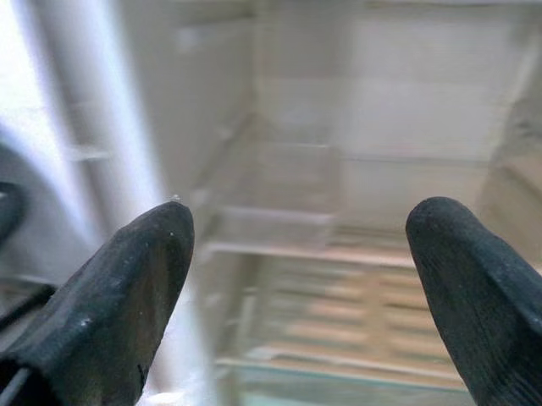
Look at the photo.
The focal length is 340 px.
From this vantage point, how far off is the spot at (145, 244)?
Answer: 7.3cm.
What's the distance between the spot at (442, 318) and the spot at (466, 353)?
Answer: 1.0cm.
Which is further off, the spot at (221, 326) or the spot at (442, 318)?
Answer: The spot at (221, 326).
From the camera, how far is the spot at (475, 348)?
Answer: 7.0cm.
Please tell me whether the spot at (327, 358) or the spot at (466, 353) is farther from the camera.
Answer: The spot at (327, 358).
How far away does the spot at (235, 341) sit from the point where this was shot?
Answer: 41.4cm.
